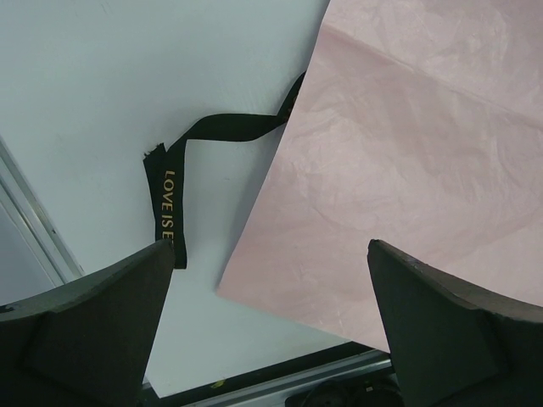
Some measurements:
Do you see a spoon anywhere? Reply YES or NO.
NO.
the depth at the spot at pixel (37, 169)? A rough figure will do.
300 mm.
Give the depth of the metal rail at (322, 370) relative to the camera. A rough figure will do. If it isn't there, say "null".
380 mm.
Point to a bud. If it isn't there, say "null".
null
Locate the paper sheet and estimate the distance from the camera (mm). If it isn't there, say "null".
(407, 170), 304 mm
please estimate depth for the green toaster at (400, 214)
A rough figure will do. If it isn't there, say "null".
null
